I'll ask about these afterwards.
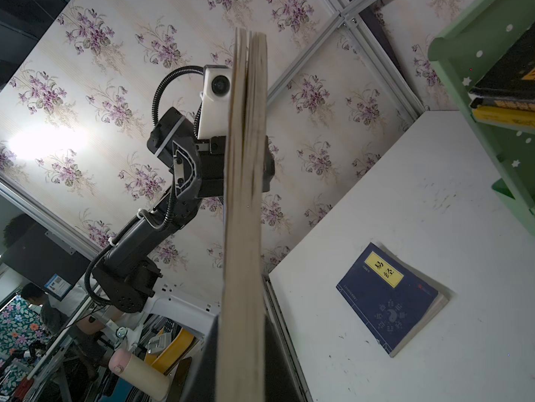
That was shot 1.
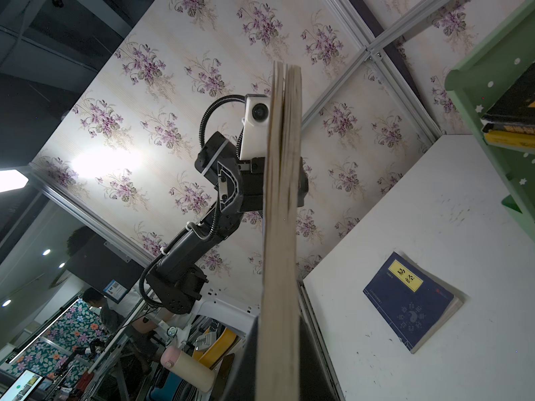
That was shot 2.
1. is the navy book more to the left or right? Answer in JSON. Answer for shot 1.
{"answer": "right"}
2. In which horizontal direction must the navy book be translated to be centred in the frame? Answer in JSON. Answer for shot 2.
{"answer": "left"}
